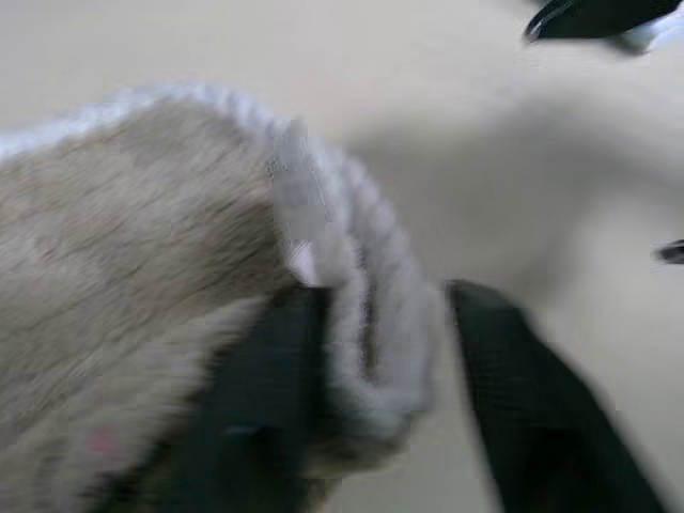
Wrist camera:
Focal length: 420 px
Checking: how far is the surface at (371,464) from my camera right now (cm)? 7.6cm
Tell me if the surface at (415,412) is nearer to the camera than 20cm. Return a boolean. true
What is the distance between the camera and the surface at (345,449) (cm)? 7.4cm
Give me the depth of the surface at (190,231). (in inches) 4.3in
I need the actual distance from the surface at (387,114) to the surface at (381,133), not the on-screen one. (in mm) 16mm
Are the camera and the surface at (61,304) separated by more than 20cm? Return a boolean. false
